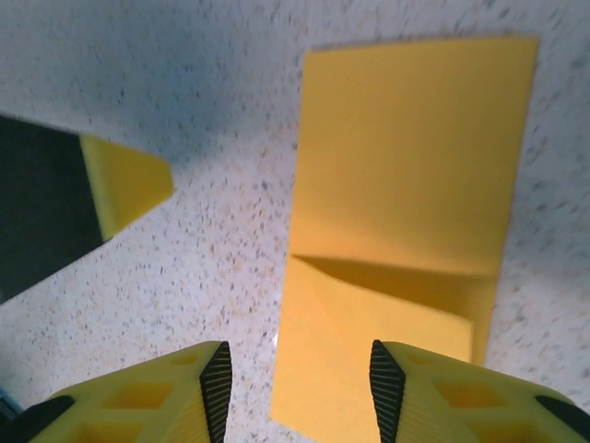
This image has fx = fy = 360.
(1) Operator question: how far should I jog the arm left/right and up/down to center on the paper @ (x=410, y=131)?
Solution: Right: 4.7 cm, up: 4.0 cm
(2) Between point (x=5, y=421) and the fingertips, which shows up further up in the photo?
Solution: The fingertips
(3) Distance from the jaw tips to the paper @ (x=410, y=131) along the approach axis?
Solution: 8.7 cm
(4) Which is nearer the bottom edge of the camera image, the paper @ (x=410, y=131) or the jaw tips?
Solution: The jaw tips
